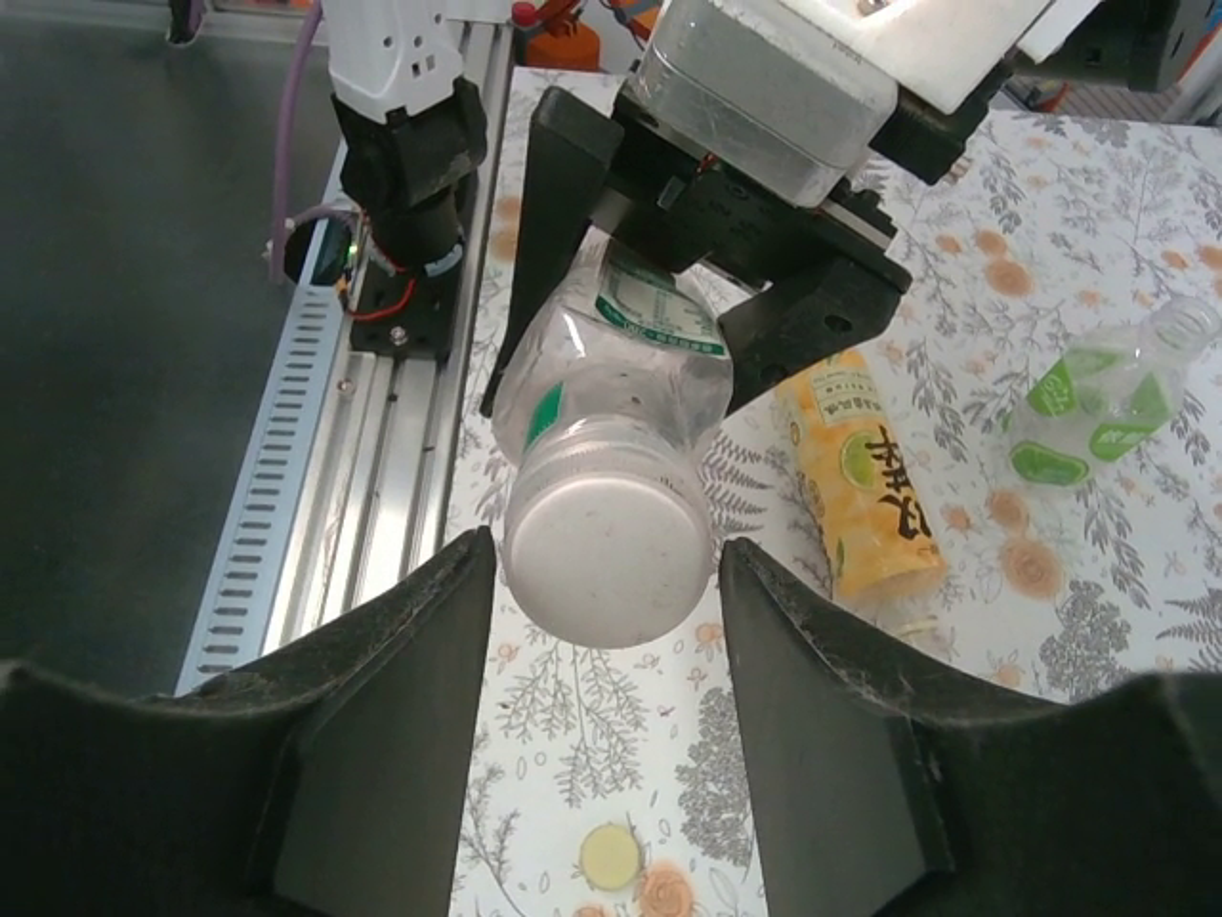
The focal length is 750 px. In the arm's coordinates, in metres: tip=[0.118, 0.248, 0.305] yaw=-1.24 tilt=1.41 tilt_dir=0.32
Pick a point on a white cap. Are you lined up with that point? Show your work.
White cap: pixel (600, 558)
Where the gripper would land, going straight down: (605, 552)
Offset right in the image: about -0.002 m
Offset up in the image: about -0.006 m
Image right, in the arm's axes = (cos(yaw), sin(yaw)) = (cos(-1.24), sin(-1.24)) = (0.325, -0.946)
Image up, in the arm's axes = (-sin(yaw), cos(yaw)) = (0.946, 0.325)
Move = offset right * image right + offset up * image up = -0.002 * (0.325, -0.946) + (-0.006) * (0.946, 0.325) = (-0.006, 0.000) m
Target = tip + move = (0.118, 0.248) + (-0.006, 0.000) = (0.112, 0.248) m
Length of the move = sqrt((-0.006)^2 + 0.000^2) = 0.006 m
Lined up (within 0.02 m)? 0.006 < 0.02, so yes
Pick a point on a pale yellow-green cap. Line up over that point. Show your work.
Pale yellow-green cap: pixel (611, 856)
Where the gripper would land, going straight down: (605, 552)
Offset right in the image: about 0.030 m
Offset up in the image: about -0.039 m
Image right, in the arm's axes = (cos(yaw), sin(yaw)) = (cos(-1.24), sin(-1.24)) = (0.325, -0.946)
Image up, in the arm's axes = (-sin(yaw), cos(yaw)) = (0.946, 0.325)
Move = offset right * image right + offset up * image up = 0.030 * (0.325, -0.946) + (-0.039) * (0.946, 0.325) = (-0.027, -0.041) m
Target = tip + move = (0.118, 0.248) + (-0.027, -0.041) = (0.091, 0.207) m
Length of the move = sqrt((-0.027)^2 + (-0.041)^2) = 0.049 m
Lined up before moving (within 0.02 m)? 0.049 >= 0.02, so no
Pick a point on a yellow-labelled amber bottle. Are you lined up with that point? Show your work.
Yellow-labelled amber bottle: pixel (869, 480)
Where the gripper would land, going straight down: (605, 552)
Offset right in the image: about 0.173 m
Offset up in the image: about 0.155 m
Image right, in the arm's axes = (cos(yaw), sin(yaw)) = (cos(-1.24), sin(-1.24)) = (0.325, -0.946)
Image up, in the arm's axes = (-sin(yaw), cos(yaw)) = (0.946, 0.325)
Move = offset right * image right + offset up * image up = 0.173 * (0.325, -0.946) + 0.155 * (0.946, 0.325) = (0.203, -0.113) m
Target = tip + move = (0.118, 0.248) + (0.203, -0.113) = (0.321, 0.135) m
Length of the move = sqrt(0.203^2 + (-0.113)^2) = 0.232 m
Lined up (within 0.02 m)? 0.232 >= 0.02, so no
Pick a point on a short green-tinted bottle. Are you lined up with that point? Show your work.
Short green-tinted bottle: pixel (1098, 402)
Where the gripper would land, going straight down: (605, 552)
Offset right in the image: about 0.298 m
Offset up in the image: about 0.190 m
Image right, in the arm's axes = (cos(yaw), sin(yaw)) = (cos(-1.24), sin(-1.24)) = (0.325, -0.946)
Image up, in the arm's axes = (-sin(yaw), cos(yaw)) = (0.946, 0.325)
Move = offset right * image right + offset up * image up = 0.298 * (0.325, -0.946) + 0.190 * (0.946, 0.325) = (0.277, -0.220) m
Target = tip + move = (0.118, 0.248) + (0.277, -0.220) = (0.395, 0.028) m
Length of the move = sqrt(0.277^2 + (-0.220)^2) = 0.354 m
Lined up (within 0.02 m)? 0.354 >= 0.02, so no
